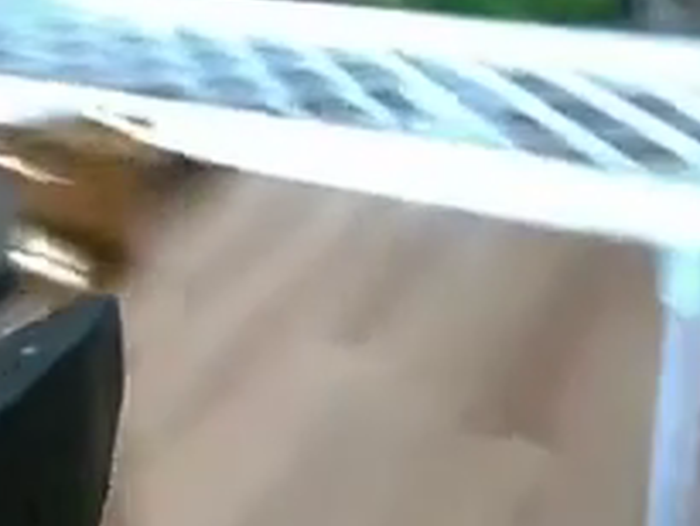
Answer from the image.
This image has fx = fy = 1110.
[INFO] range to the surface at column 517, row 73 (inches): 16.0
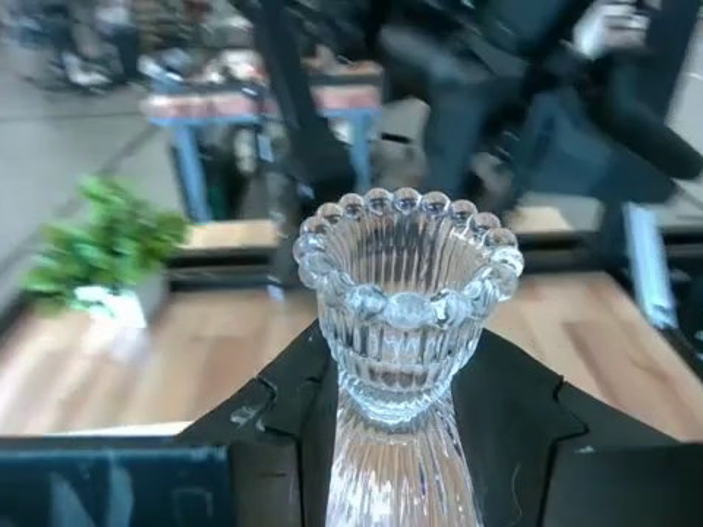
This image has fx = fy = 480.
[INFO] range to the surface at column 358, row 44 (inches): 14.5
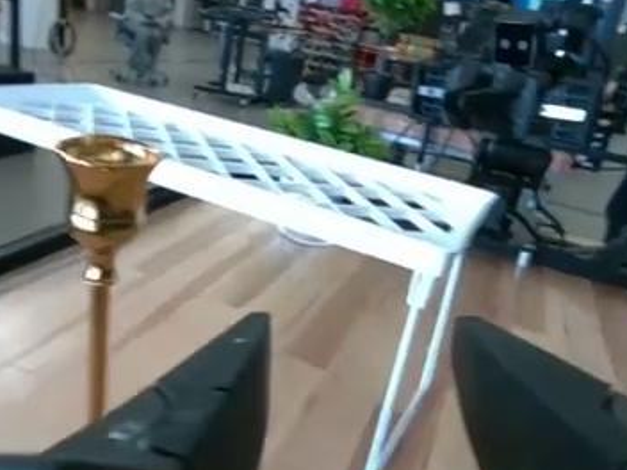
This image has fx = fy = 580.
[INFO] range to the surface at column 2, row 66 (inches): 138.2
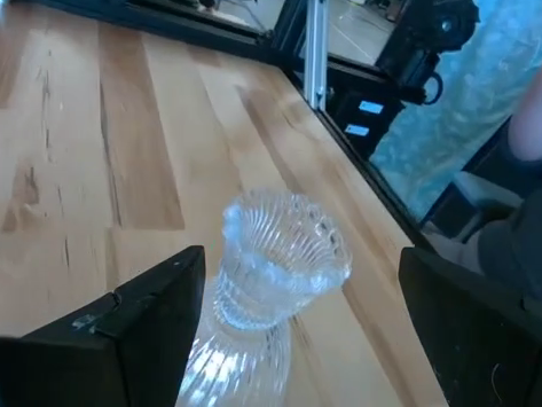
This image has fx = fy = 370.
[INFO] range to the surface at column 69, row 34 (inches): 13.7
